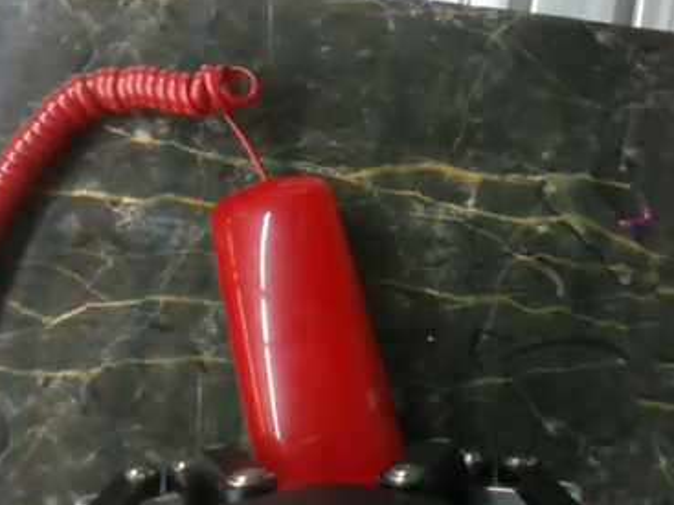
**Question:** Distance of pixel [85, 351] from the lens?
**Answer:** 12.0 inches

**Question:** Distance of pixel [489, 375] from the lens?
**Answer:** 11.8 inches

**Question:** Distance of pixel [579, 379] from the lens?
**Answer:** 11.8 inches

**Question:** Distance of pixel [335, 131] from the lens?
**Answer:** 12.2 inches

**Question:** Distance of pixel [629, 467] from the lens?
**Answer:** 11.6 inches

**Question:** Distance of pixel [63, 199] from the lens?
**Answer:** 12.3 inches

